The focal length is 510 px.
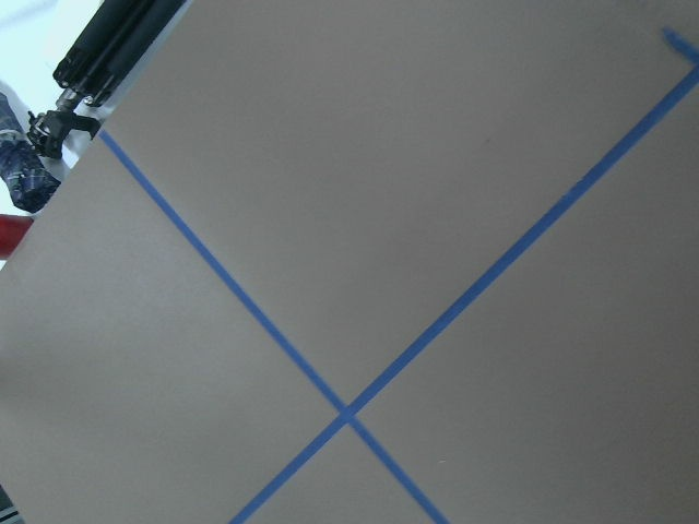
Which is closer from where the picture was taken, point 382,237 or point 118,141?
point 382,237

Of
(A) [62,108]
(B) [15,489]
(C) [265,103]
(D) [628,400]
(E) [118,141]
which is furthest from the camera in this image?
(A) [62,108]

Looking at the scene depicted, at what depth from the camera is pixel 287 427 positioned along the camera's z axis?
47.6cm

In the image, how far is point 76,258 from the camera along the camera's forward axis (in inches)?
22.07

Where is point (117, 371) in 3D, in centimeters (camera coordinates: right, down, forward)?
(-24.8, 11.4, 54.2)

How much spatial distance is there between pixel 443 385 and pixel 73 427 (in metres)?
0.415

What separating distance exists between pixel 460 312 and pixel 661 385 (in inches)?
6.11

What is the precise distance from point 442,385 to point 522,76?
26.2 centimetres

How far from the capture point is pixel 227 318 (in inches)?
19.58

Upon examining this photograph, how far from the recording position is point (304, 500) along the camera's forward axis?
0.470 m

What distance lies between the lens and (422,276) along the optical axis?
1.426 ft

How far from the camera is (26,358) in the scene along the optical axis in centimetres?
58.5

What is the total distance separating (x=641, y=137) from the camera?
381mm

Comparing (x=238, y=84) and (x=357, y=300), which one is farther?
(x=238, y=84)

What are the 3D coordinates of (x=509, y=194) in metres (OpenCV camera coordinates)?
(0.129, -0.057, 0.411)

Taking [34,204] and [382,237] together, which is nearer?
[382,237]

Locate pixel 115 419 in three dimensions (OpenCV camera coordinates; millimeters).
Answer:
(-251, 166, 543)

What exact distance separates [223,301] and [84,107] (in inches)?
14.40

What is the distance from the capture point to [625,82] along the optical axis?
1.263ft

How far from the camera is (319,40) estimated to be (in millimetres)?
467

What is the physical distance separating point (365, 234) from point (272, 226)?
0.304ft

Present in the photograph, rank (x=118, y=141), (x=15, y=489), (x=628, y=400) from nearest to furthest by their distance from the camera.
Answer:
(x=628, y=400), (x=118, y=141), (x=15, y=489)

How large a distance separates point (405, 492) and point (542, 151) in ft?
1.010
